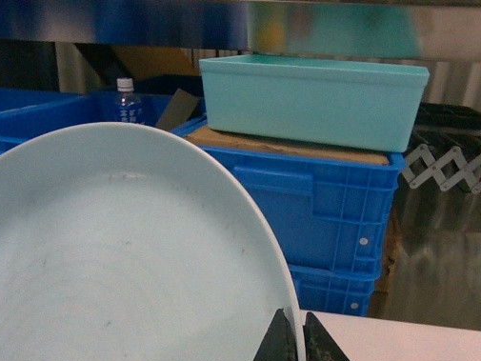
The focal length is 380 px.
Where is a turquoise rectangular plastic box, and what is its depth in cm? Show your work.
Position in the image: (319, 100)
Edge pixels: (205, 93), (416, 110)
Size in pixels = √((416 - 205)² + (110 - 93)²) = 212 px
True size ≈ 29.9 cm
Depth = focal length × true size / size in pixels = 380 × 29.9 / 212 = 53.6 cm
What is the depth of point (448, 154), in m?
1.33
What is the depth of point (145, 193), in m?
0.13
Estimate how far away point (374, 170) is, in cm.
46.9
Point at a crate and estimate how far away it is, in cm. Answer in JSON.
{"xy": [325, 290], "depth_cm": 55.7}
